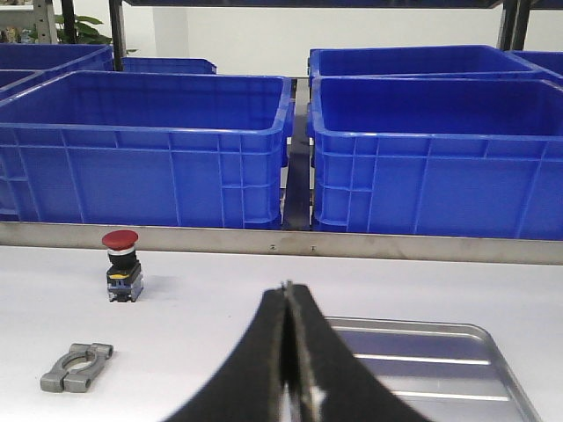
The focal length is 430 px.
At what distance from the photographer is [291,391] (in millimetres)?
98

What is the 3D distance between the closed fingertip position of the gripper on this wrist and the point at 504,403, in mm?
334

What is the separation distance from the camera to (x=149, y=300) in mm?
501

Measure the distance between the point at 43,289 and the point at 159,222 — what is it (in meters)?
0.166

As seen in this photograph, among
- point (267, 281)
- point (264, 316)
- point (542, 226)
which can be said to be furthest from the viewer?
point (542, 226)

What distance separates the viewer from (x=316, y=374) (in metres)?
0.074

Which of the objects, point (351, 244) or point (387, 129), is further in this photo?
point (387, 129)

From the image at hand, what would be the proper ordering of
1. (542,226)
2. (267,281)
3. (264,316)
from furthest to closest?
(542,226)
(267,281)
(264,316)

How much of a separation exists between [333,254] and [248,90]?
377 mm

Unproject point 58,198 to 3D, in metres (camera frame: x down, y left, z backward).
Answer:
(-0.004, 0.309, -0.612)

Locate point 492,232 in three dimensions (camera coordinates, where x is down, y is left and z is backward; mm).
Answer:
(42, -289, -590)

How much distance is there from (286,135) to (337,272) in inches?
7.90

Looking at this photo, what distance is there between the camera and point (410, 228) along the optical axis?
59.6 centimetres

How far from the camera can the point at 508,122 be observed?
810mm

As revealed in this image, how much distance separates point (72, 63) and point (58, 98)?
0.182m

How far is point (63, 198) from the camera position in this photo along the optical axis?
2.006 feet

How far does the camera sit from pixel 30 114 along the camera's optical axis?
2.297 ft

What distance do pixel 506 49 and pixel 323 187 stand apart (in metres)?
1.874

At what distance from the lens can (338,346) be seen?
0.272 ft

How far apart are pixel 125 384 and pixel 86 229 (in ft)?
0.999

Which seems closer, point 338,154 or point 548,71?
point 338,154

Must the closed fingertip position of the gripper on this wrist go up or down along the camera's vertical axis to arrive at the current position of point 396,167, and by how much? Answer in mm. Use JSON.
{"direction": "up", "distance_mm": 75}

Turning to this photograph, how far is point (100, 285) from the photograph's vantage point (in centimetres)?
53.1

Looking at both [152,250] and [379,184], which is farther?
[152,250]

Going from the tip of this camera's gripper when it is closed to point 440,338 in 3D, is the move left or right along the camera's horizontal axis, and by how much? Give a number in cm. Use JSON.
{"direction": "right", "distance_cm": 15.9}

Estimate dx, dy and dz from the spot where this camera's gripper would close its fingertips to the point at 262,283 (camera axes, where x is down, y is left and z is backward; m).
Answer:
(0.070, 0.023, -0.420)

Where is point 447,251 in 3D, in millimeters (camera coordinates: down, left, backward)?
(69, -230, -595)
